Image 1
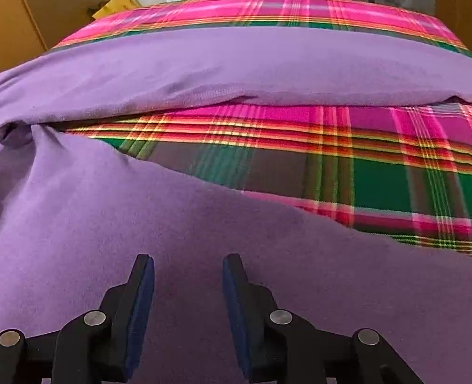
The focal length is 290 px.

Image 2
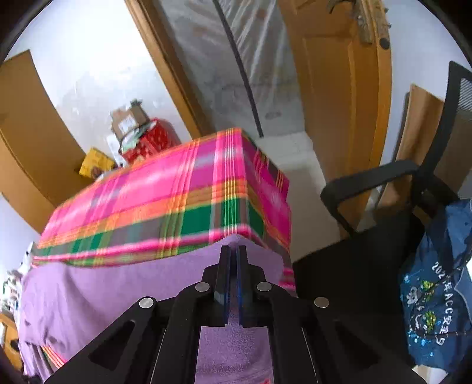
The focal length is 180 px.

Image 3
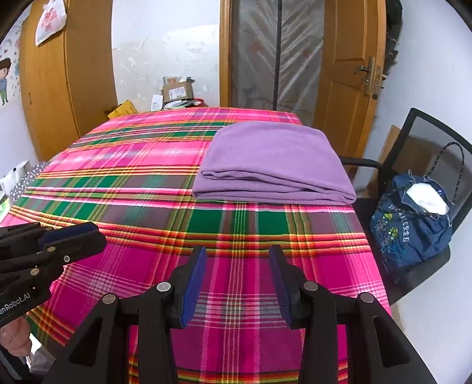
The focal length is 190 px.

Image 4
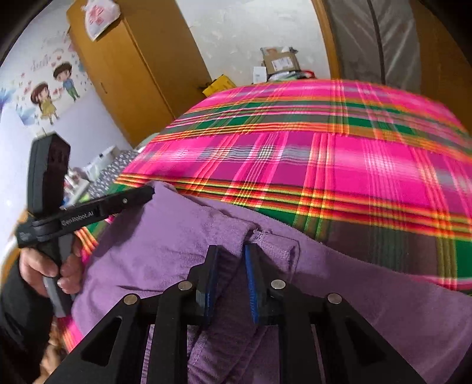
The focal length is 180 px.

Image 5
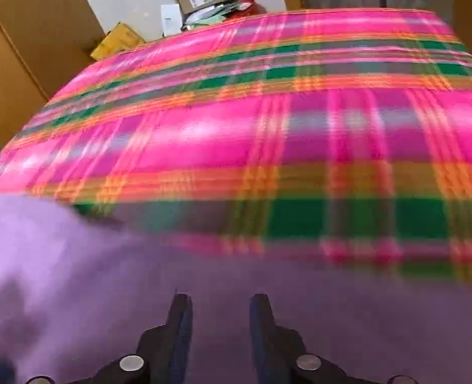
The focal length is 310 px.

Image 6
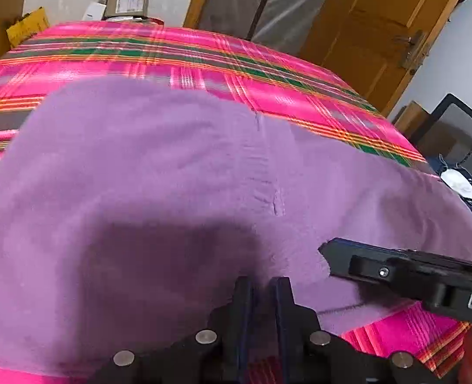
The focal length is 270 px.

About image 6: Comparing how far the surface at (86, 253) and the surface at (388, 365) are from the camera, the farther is the surface at (86, 253).
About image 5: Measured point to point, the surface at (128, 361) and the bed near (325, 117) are 236 mm apart.
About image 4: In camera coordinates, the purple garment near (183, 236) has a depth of 147 mm.
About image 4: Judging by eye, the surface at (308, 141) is 206 mm from the camera.
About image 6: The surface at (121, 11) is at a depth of 956 mm.
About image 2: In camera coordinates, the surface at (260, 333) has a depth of 94 mm.
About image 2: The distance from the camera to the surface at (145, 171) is 305 mm.
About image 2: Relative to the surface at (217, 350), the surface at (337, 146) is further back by 597 mm.
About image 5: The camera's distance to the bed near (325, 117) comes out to 253 mm.
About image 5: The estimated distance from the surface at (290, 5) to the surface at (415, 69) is 1134 mm.
